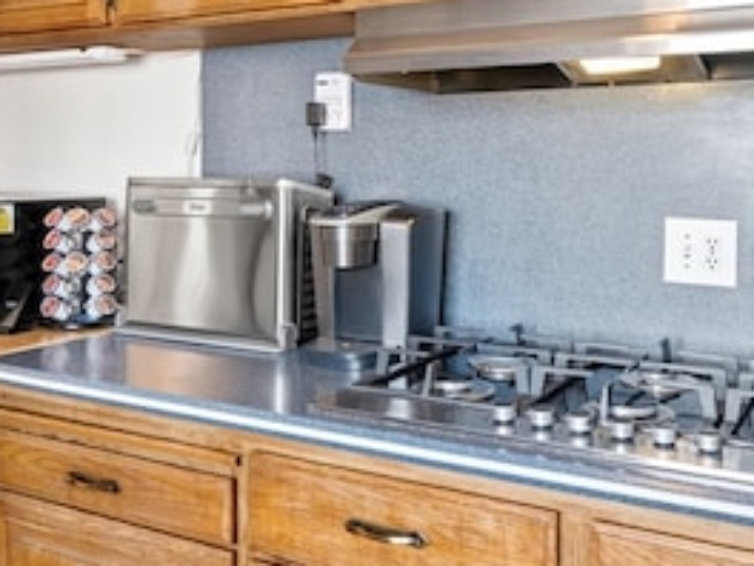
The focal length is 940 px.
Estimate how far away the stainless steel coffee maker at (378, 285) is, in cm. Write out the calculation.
Edge pixels: (378, 201), (378, 351)
True size ≈ 31.0 cm
Size in the image = 351 − 201 = 150 px
Depth = focal length × true size ÷ size in the image = 940 × 31.0 ÷ 150 = 194.3 cm
